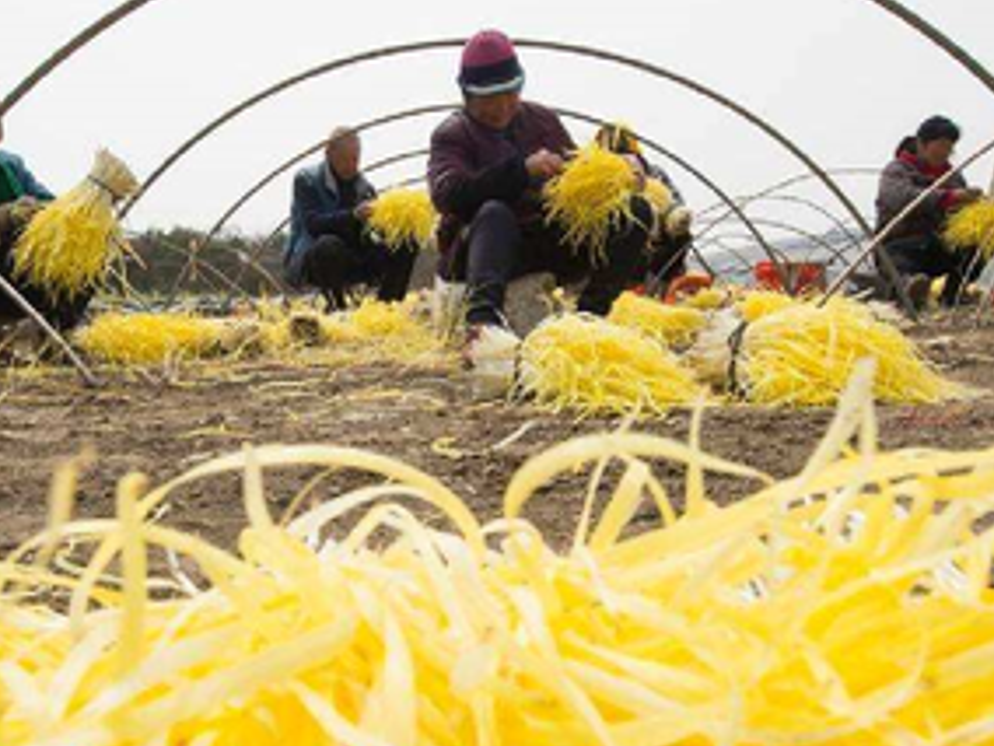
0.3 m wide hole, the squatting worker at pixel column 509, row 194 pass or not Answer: nope
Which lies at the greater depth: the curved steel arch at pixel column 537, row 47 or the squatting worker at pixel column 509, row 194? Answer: the curved steel arch
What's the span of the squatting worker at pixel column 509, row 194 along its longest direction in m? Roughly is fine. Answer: 0.9 m
